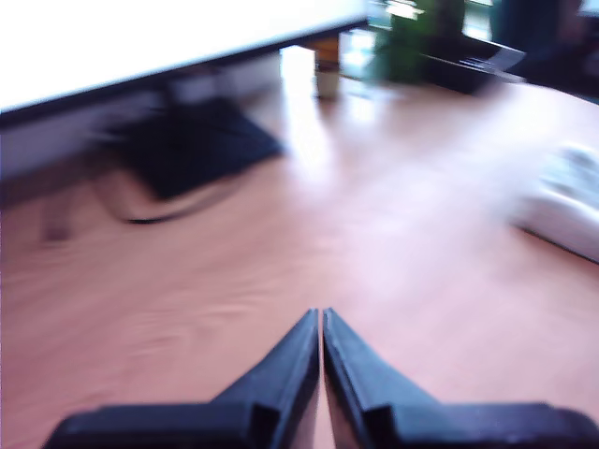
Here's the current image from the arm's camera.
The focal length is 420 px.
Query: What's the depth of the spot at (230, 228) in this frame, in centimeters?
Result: 43.9 centimeters from the camera.
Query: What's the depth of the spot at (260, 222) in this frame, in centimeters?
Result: Its depth is about 44.7 centimeters.
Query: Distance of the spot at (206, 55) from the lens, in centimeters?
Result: It's roughly 45.3 centimeters from the lens.
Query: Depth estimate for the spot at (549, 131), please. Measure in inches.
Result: It's 23.4 inches away.
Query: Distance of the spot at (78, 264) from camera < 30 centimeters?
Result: No
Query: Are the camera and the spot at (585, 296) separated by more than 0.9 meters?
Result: No
